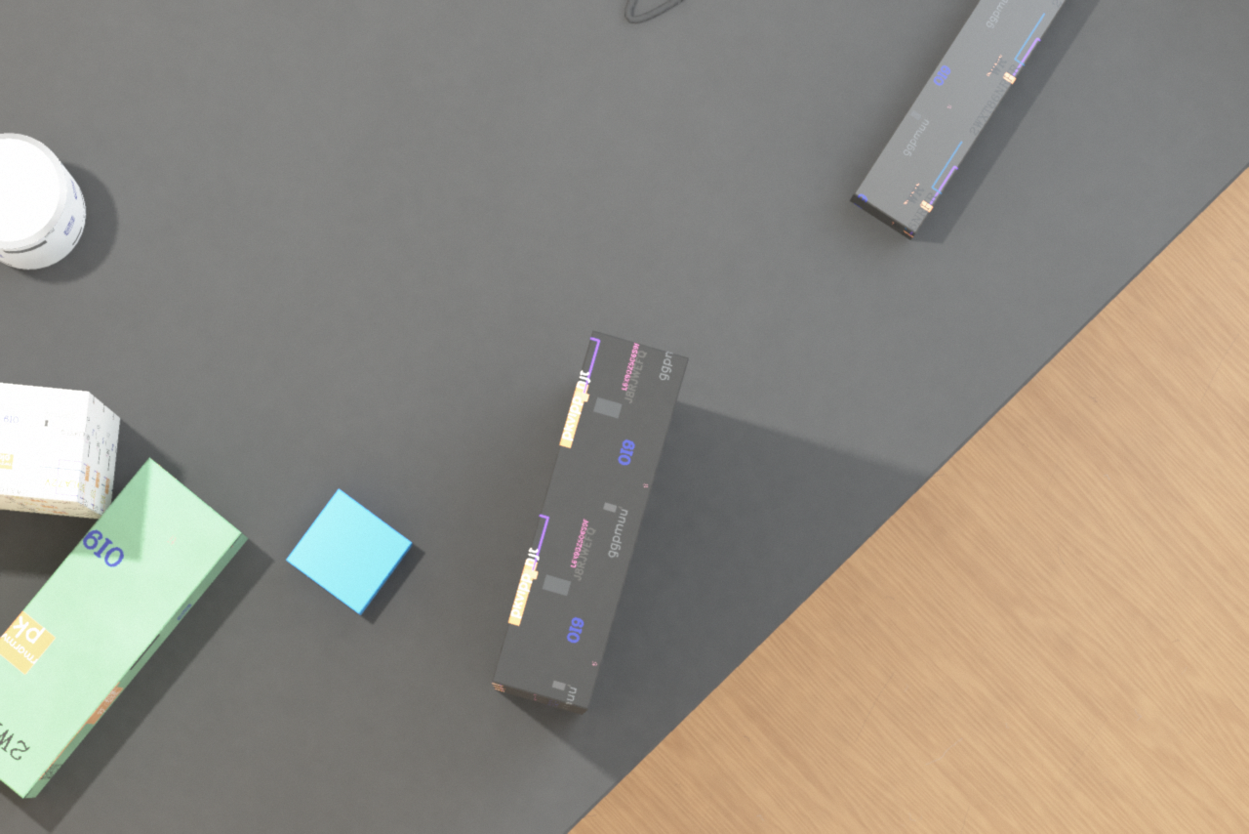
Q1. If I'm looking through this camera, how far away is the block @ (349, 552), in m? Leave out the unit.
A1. 2.77

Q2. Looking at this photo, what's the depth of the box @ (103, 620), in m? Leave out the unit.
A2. 2.72

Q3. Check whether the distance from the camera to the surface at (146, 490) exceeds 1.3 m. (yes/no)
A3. yes

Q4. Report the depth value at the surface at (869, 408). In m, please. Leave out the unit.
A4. 2.81

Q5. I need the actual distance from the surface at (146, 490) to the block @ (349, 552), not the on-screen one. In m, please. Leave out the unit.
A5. 0.13

